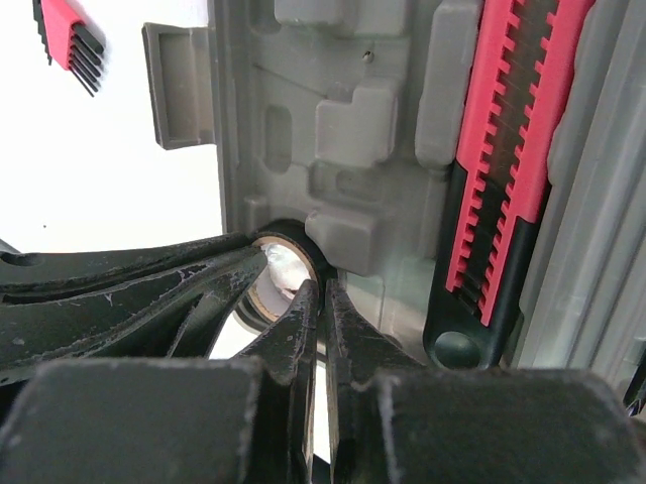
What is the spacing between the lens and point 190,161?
0.667 feet

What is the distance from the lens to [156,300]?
4.57 inches

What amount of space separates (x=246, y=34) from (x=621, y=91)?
0.11m

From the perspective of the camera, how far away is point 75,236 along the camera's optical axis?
1.013ft

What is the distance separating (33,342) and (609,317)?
0.13 meters

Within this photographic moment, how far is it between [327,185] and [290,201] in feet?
0.06

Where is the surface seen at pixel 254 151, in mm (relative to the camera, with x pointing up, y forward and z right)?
(35, 152, -28)

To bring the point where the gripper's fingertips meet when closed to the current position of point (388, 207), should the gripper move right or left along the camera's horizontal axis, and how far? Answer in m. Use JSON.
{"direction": "right", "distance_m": 0.022}

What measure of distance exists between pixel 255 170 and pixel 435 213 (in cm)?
7.2

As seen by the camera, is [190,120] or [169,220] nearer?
[190,120]

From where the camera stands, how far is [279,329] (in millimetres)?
95

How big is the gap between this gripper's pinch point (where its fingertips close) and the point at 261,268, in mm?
28

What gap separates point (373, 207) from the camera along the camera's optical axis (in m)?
0.13

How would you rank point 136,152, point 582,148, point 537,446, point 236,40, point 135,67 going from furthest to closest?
1. point 136,152
2. point 135,67
3. point 236,40
4. point 582,148
5. point 537,446

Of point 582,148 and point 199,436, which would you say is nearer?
point 199,436

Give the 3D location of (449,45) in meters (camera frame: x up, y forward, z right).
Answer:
(0.050, 0.099, 0.031)

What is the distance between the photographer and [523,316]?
0.340 ft

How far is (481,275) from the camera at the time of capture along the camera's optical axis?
0.11 m

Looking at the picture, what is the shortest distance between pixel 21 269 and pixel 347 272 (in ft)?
0.32

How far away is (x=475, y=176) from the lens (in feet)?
0.34

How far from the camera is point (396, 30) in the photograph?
10.9 cm

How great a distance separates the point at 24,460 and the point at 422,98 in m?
0.11

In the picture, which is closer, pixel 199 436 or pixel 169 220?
pixel 199 436

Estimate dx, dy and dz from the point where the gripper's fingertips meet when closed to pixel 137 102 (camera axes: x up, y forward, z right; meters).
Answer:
(0.092, 0.062, -0.100)

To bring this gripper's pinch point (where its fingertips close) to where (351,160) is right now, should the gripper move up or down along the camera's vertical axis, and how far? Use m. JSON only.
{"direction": "up", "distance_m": 0.043}

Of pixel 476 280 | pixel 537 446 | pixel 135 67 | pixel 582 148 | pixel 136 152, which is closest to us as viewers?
pixel 537 446

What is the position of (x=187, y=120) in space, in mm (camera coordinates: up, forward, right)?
(46, 148, -52)
